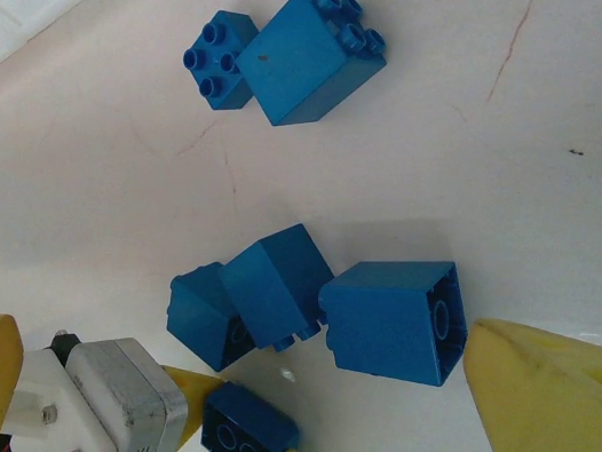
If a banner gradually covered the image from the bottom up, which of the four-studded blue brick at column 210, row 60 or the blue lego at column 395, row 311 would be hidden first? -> the blue lego
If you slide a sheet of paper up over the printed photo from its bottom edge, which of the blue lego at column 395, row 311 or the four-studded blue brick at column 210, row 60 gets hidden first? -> the blue lego
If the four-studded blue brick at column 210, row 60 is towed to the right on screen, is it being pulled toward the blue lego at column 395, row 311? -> yes
